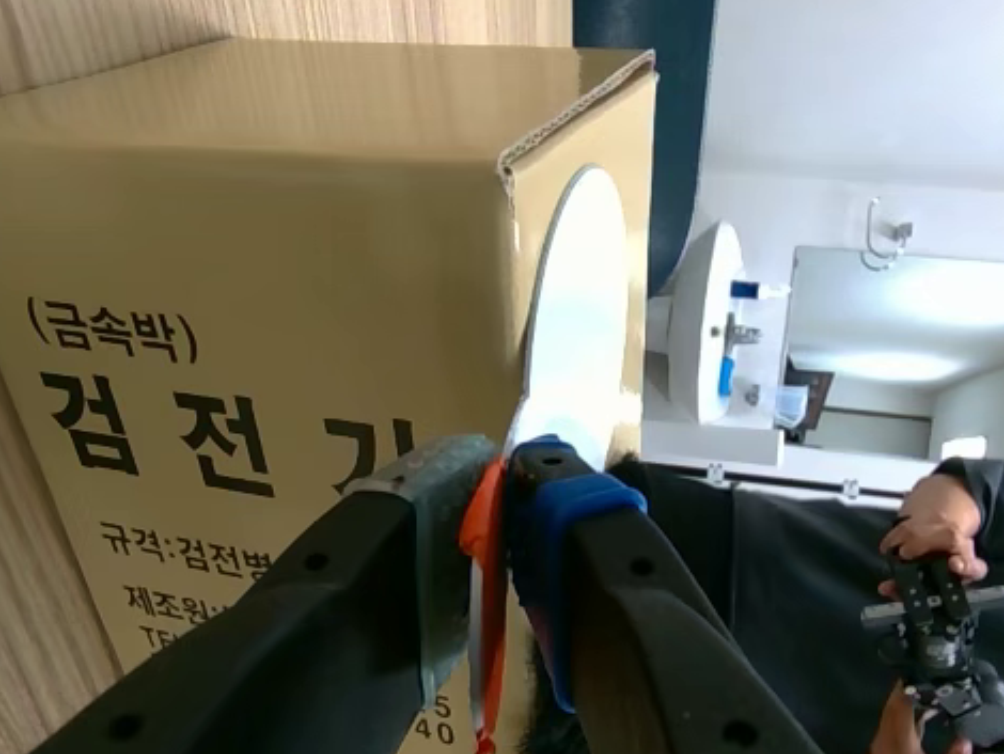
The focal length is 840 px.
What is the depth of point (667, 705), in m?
0.068
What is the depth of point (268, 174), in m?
0.113
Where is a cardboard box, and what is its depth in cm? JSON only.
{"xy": [251, 255], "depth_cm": 12.0}
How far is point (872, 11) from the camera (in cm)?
172.4
